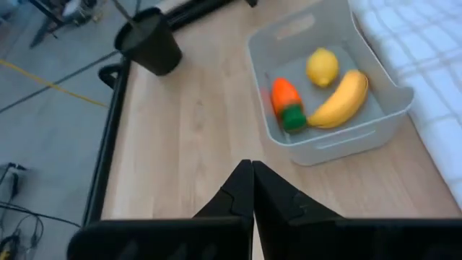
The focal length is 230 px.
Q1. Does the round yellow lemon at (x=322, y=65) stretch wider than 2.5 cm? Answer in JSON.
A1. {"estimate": true}

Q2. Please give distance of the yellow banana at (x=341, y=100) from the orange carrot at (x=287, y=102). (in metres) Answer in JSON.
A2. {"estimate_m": 0.06}

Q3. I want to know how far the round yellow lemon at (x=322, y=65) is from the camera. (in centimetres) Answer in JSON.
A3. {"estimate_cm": 30}

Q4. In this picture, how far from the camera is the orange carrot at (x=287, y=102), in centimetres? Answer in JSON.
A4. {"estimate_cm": 30}

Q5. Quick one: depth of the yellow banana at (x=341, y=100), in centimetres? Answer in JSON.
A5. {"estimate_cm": 28}

